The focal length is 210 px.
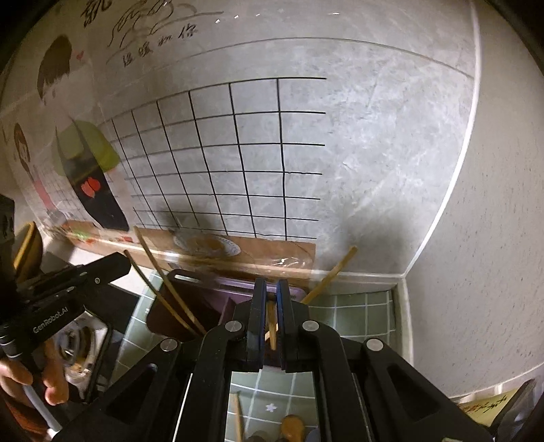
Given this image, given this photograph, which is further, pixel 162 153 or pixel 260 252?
pixel 260 252

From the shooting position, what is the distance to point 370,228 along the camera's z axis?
22.8cm

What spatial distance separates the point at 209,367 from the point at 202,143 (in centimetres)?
19.6

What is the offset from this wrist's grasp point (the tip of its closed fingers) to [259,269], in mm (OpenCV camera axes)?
(-18, 23, 188)

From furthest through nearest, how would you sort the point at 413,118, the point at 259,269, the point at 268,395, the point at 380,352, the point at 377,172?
the point at 259,269 → the point at 268,395 → the point at 377,172 → the point at 413,118 → the point at 380,352

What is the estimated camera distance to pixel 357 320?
0.917ft

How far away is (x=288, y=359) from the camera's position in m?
0.06

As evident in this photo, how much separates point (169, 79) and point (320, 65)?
136 millimetres

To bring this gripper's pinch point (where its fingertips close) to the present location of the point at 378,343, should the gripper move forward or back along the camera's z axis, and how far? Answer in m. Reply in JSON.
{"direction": "back", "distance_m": 0.069}

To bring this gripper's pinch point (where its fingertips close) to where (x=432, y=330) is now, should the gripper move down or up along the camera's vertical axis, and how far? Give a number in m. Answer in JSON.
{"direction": "down", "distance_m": 0.078}

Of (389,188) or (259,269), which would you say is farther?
(259,269)

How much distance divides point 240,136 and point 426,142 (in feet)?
0.58

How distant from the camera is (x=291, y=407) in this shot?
0.688ft

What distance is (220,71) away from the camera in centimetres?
13.4

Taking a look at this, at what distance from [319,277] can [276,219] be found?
120 millimetres

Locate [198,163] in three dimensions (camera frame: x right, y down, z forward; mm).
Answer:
(-79, -73, 208)

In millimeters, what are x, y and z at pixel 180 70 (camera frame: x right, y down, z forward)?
(-82, -144, 134)

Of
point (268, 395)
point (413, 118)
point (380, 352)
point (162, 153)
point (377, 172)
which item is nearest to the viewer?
point (380, 352)

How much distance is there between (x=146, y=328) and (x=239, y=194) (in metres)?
0.30

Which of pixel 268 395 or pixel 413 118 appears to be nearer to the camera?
pixel 413 118

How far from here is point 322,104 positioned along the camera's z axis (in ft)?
0.47

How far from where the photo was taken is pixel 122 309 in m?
0.33

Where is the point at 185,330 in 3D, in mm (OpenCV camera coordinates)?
(-121, 139, 252)

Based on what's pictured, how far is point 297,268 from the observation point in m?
0.30

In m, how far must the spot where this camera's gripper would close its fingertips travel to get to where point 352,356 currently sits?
0.07

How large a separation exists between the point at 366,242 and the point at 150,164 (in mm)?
287

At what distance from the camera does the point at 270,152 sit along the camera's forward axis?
0.19 metres
